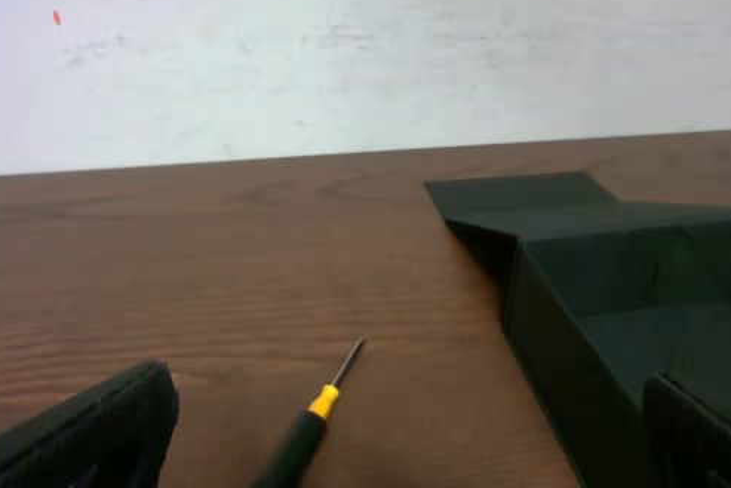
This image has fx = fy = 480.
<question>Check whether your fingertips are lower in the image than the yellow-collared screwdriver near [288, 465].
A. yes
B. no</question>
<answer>B.</answer>
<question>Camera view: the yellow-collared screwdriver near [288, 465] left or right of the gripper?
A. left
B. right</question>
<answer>A.</answer>
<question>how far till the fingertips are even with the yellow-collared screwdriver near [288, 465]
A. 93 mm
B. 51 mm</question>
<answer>A.</answer>
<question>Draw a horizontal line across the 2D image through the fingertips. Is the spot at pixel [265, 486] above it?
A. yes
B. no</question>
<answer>B.</answer>
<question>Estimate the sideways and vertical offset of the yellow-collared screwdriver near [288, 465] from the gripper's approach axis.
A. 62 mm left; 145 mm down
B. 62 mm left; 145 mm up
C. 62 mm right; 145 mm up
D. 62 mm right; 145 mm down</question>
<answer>A.</answer>
